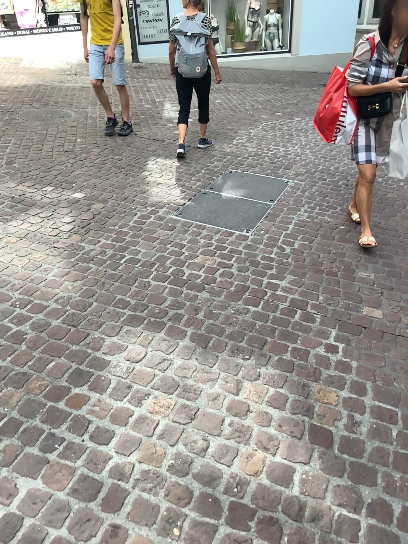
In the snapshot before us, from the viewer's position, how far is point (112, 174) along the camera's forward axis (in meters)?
4.11

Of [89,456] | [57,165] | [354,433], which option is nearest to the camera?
[89,456]

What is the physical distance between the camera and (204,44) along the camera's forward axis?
14.1 feet

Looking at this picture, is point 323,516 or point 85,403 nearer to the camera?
point 323,516

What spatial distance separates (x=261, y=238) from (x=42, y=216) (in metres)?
1.60

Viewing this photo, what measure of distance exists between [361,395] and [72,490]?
1.21 metres

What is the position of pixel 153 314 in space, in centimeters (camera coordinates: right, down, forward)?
(-26, 25, 236)

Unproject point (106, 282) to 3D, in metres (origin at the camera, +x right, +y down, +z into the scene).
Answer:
(-0.56, 0.09, 2.60)

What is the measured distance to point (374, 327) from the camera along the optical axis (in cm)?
236

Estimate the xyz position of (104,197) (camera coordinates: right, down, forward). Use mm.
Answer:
(-801, -554, 3660)

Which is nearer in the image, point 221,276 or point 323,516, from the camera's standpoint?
point 323,516

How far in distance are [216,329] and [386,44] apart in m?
2.05

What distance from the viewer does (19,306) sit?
2361 mm

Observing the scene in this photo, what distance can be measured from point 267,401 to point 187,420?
0.35 metres

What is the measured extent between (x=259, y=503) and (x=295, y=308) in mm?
1170

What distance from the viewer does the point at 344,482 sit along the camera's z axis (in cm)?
158

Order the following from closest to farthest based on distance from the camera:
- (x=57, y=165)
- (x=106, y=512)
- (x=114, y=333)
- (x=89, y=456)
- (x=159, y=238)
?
(x=106, y=512) → (x=89, y=456) → (x=114, y=333) → (x=159, y=238) → (x=57, y=165)

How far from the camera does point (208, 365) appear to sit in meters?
2.06

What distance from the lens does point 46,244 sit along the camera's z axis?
2.96m

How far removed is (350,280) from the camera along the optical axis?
2.74m

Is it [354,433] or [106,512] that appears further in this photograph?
[354,433]

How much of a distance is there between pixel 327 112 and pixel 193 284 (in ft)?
4.99

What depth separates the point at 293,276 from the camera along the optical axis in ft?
9.08
